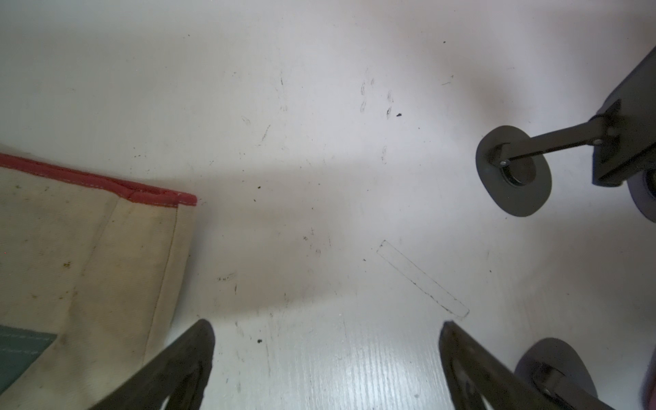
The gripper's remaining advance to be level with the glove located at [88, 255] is 0.043 meters.
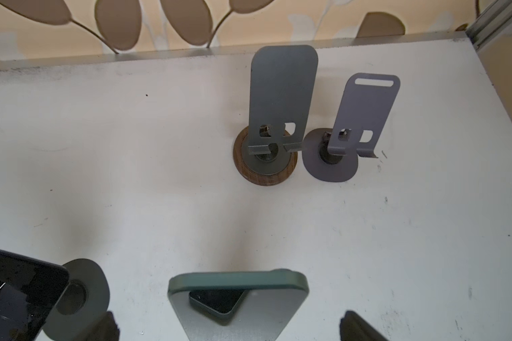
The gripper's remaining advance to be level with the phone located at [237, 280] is 0.017 meters.
